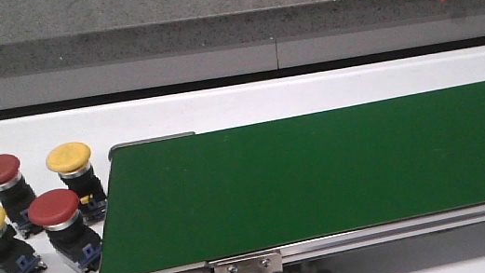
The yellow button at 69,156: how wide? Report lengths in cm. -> 3.6 cm
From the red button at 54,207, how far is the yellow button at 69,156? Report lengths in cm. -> 6.1 cm
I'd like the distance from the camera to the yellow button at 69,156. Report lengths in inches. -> 16.0 in
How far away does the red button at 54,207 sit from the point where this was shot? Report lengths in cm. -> 36.5 cm
